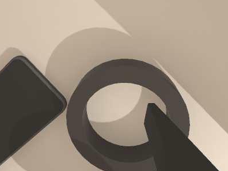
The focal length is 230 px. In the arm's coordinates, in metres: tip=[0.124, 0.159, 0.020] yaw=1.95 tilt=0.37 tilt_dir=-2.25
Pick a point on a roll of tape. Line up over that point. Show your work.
Roll of tape: at (105, 149)
Where the gripper would land: (88, 69)
Gap right in the picture ~ 0.019 m
Gap up in the picture ~ -0.074 m
Picture right, in the arm's axes = (cos(yaw), sin(yaw)) = (cos(1.95), sin(1.95)) = (-0.370, 0.929)
Picture up, in the arm's axes = (-sin(yaw), cos(yaw)) = (-0.929, -0.370)
Move = gap right * picture right + gap up * picture up = 0.019 * (-0.370, 0.929) + (-0.074) * (-0.929, -0.370) = (0.062, 0.045) m
New position = tip + move = (0.124, 0.159) + (0.062, 0.045) = (0.186, 0.204) m
Distance to move = sqrt(0.062**2 + 0.045**2) = 0.077 m
Lined up already (within 0.02 m)? 0.077 >= 0.02, so no
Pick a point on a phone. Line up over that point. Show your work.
Phone: at (12, 114)
Where the gripper would land: (88, 69)
Gap right in the picture ~ -0.077 m
Gap up in the picture ~ -0.050 m
Picture right, in the arm's axes = (cos(yaw), sin(yaw)) = (cos(1.95), sin(1.95)) = (-0.370, 0.929)
Picture up, in the arm's axes = (-sin(yaw), cos(yaw)) = (-0.929, -0.370)
Move = gap right * picture right + gap up * picture up = -0.077 * (-0.370, 0.929) + (-0.050) * (-0.929, -0.370) = (0.075, -0.053) m
New position = tip + move = (0.124, 0.159) + (0.075, -0.053) = (0.199, 0.106) m
Distance to move = sqrt(0.075**2 + (-0.053)**2) = 0.092 m
Lined up already (within 0.02 m)? 0.092 >= 0.02, so no
